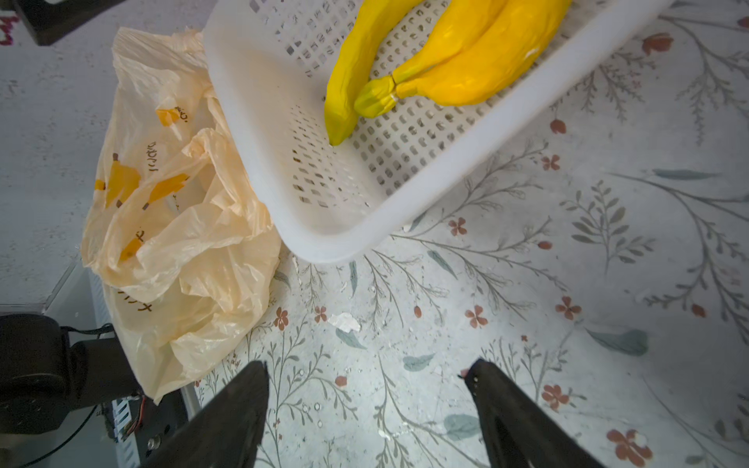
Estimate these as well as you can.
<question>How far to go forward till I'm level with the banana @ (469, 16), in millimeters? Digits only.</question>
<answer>154</answer>
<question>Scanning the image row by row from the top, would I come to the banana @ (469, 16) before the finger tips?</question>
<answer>yes</answer>
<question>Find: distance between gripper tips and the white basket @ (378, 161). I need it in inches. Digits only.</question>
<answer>7</answer>
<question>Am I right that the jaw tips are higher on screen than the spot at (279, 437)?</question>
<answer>yes</answer>
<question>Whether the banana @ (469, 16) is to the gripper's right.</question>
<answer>yes</answer>
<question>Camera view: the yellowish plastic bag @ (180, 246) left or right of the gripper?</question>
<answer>left</answer>
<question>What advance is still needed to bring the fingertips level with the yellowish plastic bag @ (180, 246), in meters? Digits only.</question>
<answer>0.11</answer>
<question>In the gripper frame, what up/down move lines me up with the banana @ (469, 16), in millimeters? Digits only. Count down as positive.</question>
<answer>-128</answer>
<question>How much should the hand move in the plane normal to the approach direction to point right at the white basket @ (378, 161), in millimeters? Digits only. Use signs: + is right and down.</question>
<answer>(5, -31)</answer>
